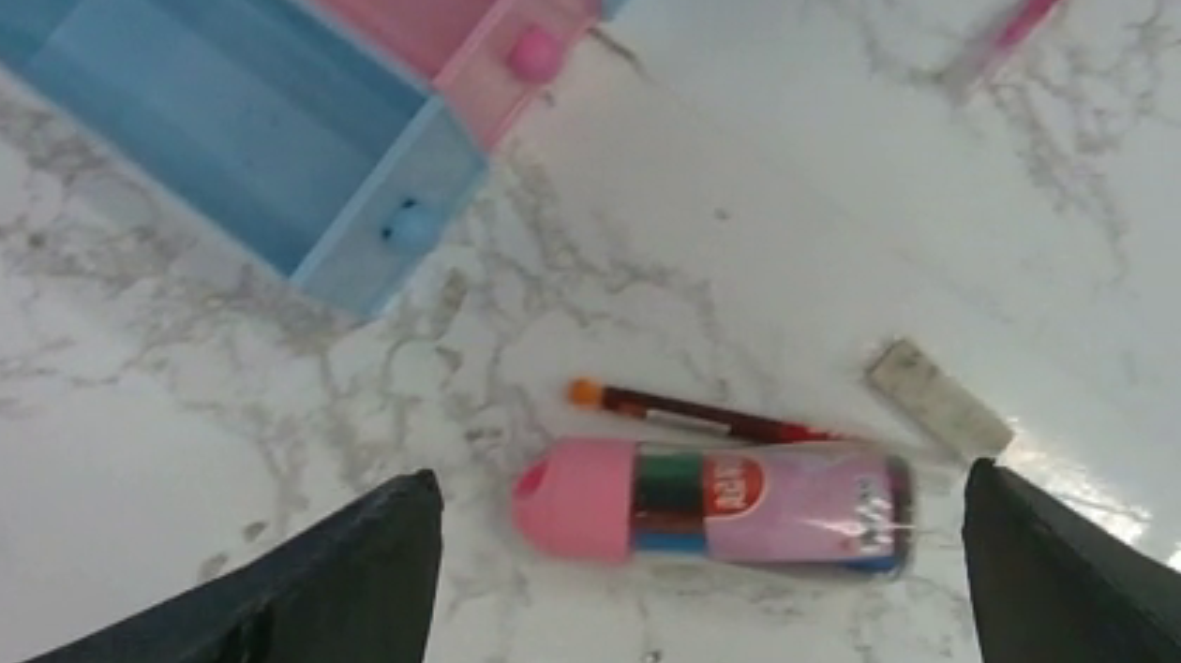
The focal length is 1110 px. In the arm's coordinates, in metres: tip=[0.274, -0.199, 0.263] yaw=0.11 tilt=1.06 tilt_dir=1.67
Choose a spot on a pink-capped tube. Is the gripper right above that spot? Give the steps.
Pink-capped tube: at (715, 509)
Going straight down, the gripper lands at: (692, 535)
Offset right in the image: about 0.007 m
Offset up in the image: about 0.008 m
Image right, in the arm's axes = (cos(yaw), sin(yaw)) = (cos(0.11), sin(0.11)) = (0.994, 0.110)
Image up, in the arm's axes = (-sin(yaw), cos(yaw)) = (-0.110, 0.994)
Move = offset right * image right + offset up * image up = 0.007 * (0.994, 0.110) + 0.008 * (-0.110, 0.994) = (0.006, 0.009) m
New position = tip + move = (0.274, -0.199) + (0.006, 0.009) = (0.280, -0.190) m
Distance to move = sqrt(0.006^2 + 0.009^2) = 0.011 m
Lined up (within 0.02 m)? 0.011 < 0.02, so yes
